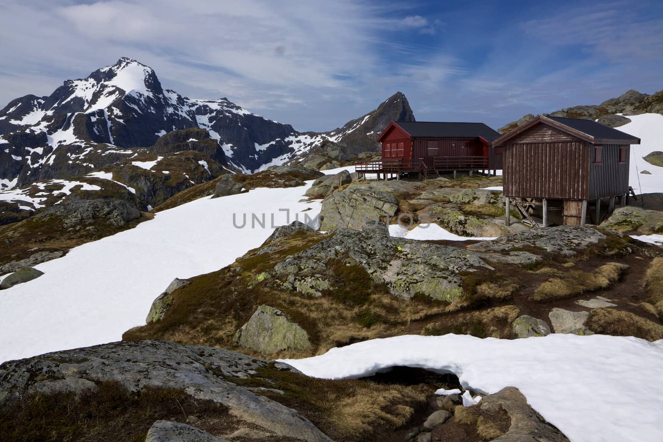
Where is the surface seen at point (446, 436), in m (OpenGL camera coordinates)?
(2.90, -5.43, -9.41)

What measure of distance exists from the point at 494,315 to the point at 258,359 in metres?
9.90

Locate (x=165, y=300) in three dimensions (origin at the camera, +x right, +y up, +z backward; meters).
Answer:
(-10.97, -5.26, -24.51)

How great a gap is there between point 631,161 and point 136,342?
77571 mm

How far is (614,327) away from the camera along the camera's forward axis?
45.1ft

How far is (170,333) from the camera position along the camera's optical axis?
2095 cm

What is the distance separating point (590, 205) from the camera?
34.0 meters

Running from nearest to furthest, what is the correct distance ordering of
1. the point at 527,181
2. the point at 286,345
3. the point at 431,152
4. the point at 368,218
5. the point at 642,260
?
the point at 286,345 < the point at 642,260 < the point at 527,181 < the point at 368,218 < the point at 431,152

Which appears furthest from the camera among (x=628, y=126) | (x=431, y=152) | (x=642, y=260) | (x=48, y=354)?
(x=628, y=126)

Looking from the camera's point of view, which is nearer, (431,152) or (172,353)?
(172,353)

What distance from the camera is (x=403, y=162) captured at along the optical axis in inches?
2259

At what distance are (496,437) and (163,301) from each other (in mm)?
21890

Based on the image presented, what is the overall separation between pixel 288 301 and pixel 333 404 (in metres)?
9.99

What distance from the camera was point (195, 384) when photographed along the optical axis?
8679mm

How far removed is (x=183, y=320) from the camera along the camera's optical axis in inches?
850

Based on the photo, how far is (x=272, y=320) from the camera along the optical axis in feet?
60.8

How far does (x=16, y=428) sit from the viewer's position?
6819 millimetres

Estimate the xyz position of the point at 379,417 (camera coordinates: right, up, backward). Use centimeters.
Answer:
(126, -514, -975)

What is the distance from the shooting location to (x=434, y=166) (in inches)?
2247

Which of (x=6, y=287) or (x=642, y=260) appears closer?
(x=642, y=260)

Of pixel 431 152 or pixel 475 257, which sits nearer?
pixel 475 257

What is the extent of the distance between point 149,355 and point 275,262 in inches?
567

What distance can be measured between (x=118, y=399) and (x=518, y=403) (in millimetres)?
9652
